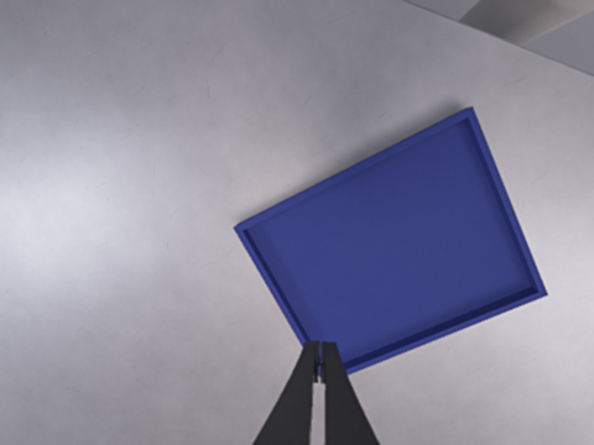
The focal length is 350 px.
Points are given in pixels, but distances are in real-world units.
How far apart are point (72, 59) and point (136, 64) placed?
0.198 feet

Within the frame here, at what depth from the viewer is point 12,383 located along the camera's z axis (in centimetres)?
43.3

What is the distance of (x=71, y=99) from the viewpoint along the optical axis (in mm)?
340

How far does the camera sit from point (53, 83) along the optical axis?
0.34 m

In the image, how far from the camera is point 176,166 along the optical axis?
0.34 m

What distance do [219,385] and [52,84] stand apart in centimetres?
34.9

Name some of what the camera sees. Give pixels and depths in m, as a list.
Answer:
- tray [397, 247]: 0.332 m

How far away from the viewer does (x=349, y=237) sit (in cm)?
33.5

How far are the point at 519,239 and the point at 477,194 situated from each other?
5.5 centimetres

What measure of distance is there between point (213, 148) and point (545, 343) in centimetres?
38.7

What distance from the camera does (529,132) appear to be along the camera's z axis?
295 mm

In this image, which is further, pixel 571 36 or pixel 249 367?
pixel 571 36

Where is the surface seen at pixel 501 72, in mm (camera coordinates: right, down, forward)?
(177, -130, 286)

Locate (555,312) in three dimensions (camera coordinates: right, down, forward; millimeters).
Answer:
(260, 90, 330)

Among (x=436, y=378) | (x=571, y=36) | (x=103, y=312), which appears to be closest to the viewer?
(x=436, y=378)

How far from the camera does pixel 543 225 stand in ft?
1.02

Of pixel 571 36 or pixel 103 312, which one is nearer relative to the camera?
pixel 103 312

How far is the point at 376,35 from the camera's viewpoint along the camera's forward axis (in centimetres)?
29.2
